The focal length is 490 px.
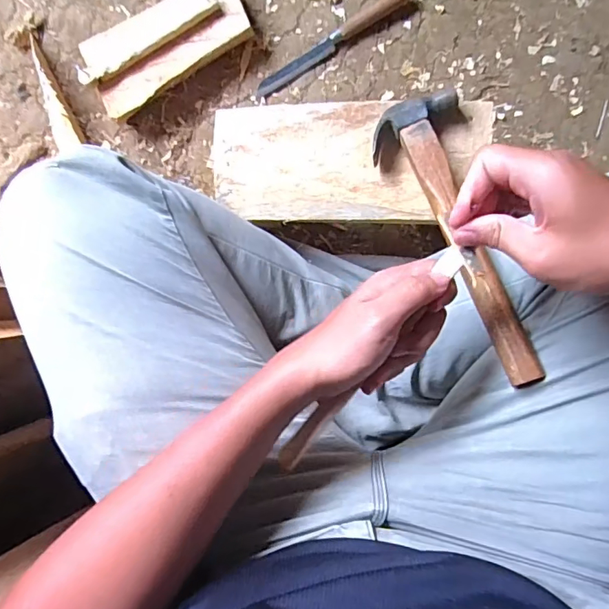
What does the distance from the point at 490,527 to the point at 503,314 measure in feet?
0.550

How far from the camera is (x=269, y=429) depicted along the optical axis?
33.5cm

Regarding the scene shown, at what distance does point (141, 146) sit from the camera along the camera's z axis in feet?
2.060

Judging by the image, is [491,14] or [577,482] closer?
[577,482]

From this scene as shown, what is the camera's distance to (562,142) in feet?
1.970

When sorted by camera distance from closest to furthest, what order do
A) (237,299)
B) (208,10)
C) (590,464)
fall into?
1. (590,464)
2. (237,299)
3. (208,10)

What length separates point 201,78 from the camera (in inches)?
24.21

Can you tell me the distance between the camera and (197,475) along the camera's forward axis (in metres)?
0.317

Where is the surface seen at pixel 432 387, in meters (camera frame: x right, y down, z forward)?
(0.132, 0.086, 0.505)

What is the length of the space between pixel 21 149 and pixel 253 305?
39.8cm

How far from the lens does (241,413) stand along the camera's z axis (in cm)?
32.8

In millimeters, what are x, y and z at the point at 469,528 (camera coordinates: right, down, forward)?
(129, 174, 377)

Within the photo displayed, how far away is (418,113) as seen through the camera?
0.454m

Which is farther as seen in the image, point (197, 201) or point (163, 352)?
point (197, 201)

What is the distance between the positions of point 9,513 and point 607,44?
0.862 meters

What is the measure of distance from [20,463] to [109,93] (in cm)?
42.6

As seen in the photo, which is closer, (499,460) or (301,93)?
(499,460)

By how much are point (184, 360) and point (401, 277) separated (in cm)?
18.8

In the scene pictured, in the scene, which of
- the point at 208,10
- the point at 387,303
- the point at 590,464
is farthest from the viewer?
the point at 208,10

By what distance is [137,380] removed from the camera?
0.392 m

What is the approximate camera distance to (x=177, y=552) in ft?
1.023

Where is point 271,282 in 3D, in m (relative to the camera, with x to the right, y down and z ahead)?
(-0.032, -0.021, 0.485)

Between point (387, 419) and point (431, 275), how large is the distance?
0.709 ft
